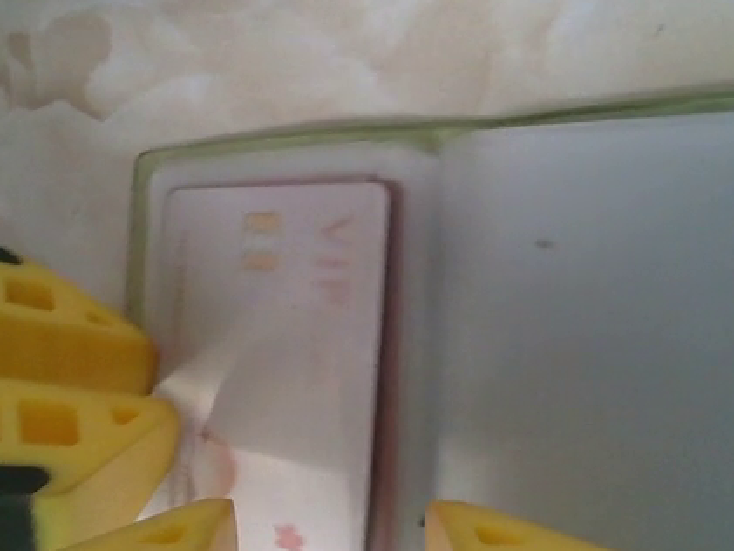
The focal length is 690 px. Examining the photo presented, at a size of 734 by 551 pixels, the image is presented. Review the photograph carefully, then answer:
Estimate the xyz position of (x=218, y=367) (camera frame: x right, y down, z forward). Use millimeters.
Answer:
(-30, 18, 137)

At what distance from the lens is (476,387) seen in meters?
0.123

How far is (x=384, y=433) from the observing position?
0.413 ft

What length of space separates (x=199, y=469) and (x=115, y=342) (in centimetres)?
3.1

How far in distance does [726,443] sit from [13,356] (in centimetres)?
12.6

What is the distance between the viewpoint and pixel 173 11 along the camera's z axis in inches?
6.26

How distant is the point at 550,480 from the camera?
11.7 cm

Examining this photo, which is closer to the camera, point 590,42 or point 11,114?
point 590,42

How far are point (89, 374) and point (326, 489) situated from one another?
0.055 m

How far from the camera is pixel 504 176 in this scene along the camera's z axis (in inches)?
4.91

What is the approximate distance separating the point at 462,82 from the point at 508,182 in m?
0.021

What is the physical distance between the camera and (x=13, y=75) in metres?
0.181

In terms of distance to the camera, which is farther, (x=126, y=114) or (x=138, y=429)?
(x=126, y=114)

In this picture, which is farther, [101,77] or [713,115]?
[101,77]

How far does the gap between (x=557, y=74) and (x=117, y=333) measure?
9.9 centimetres

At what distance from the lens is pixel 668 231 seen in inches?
4.46

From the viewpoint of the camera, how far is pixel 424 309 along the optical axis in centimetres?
12.8

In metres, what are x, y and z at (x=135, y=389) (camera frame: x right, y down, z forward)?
(-0.050, 0.025, 0.146)

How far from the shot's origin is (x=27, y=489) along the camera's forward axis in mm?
97

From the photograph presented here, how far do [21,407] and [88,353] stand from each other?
0.026 metres

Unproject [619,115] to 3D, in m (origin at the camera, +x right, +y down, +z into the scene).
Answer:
(0.042, -0.027, 0.117)
